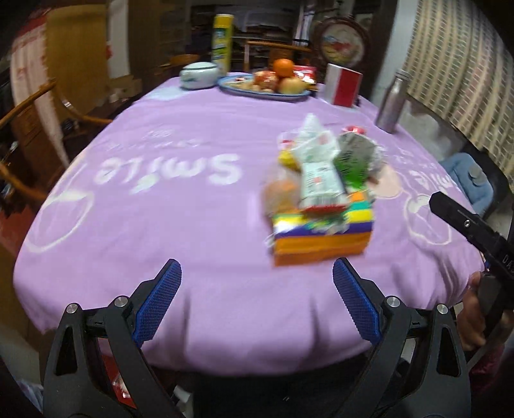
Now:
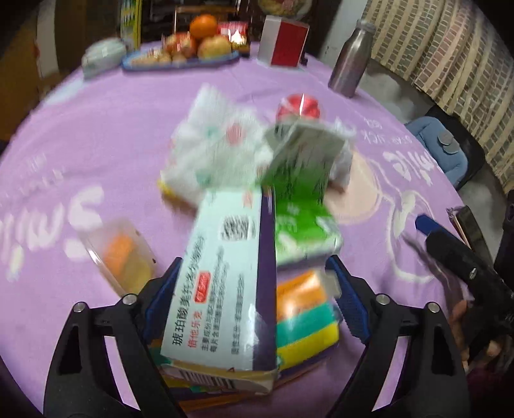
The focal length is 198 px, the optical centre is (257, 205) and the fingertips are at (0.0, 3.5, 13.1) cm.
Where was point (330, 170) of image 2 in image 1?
[369, 166]
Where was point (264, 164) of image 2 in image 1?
[335, 155]
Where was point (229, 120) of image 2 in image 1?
[321, 132]
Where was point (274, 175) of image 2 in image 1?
[340, 159]
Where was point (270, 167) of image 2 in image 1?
[339, 154]
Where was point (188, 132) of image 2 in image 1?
[304, 133]
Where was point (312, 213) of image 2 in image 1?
[358, 186]
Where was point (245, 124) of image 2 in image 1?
[328, 135]
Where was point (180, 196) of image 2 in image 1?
[295, 161]
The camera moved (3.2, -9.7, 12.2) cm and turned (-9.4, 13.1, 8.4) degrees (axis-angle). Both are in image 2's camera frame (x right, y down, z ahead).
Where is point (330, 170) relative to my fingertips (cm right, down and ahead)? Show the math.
Same point in image 1: (369, 166)
Lens distortion: too large to triangulate
Depth ≈ 16.5 cm
Right of the camera ≈ 6.5 cm
Down from the camera ≈ -3.1 cm
From the fingertips = (right, down, depth) - fingertips = (6.5, -3.1, 16.5) - (0.0, 3.5, 13.1) = (6.5, -6.6, 3.4) cm
Between the fingers? no
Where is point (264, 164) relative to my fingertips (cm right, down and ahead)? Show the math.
Same point in image 1: (335, 155)
Lens distortion: too large to triangulate
Depth ≈ 14.2 cm
Right of the camera = (x - centre x) × depth / focal length = (264 - 257) × 14.2 / 198 = 0.5 cm
Down from the camera = (y - centre y) × depth / focal length = (164 - 205) × 14.2 / 198 = -2.9 cm
From the fingertips = (right, down, depth) - fingertips = (0.5, -2.9, 14.2) - (0.0, 3.5, 13.1) = (0.5, -6.4, 1.1) cm
Between the fingers? no
